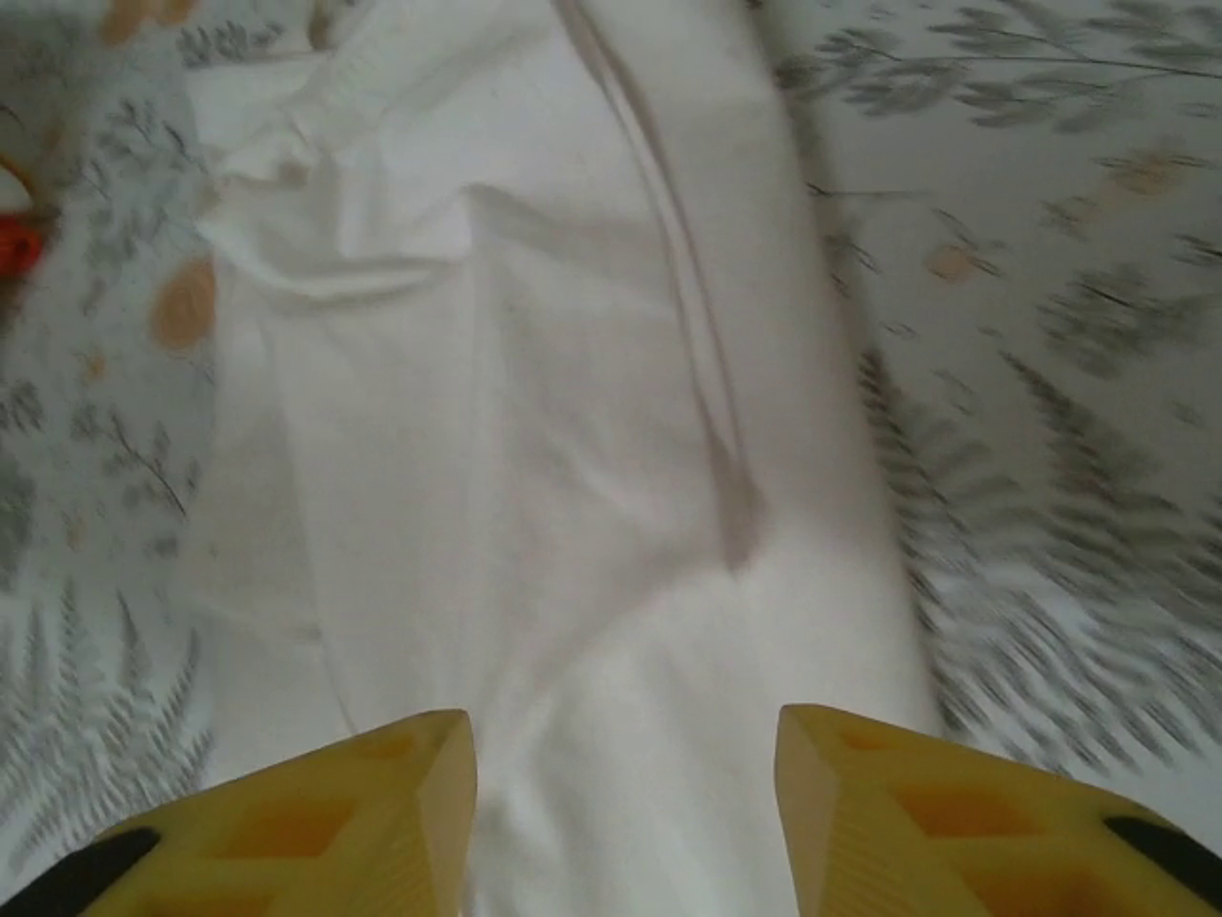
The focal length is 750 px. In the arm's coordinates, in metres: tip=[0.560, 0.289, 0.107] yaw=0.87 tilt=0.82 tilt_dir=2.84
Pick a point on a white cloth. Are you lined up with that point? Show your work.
White cloth: pixel (545, 476)
Spot straight below the gripper: (766, 715)
Offset right in the picture ≈ -0.056 m
Offset up in the picture ≈ 0.062 m
Picture right, in the arm's axes = (cos(yaw), sin(yaw)) = (cos(0.87), sin(0.87)) = (0.645, 0.764)
Picture up, in the arm's axes = (-sin(yaw), cos(yaw)) = (-0.764, 0.645)
Move = offset right × picture right + offset up × picture up = -0.056 × (0.645, 0.764) + 0.062 × (-0.764, 0.645) = (-0.083, -0.003) m
Target = tip + move = (0.560, 0.289) + (-0.083, -0.003) = (0.477, 0.286) m
Length of the move = √((-0.083)² + (-0.003)²) = 0.083 m
Lined up (within 0.02 m)? 0.083 ≥ 0.02, so no
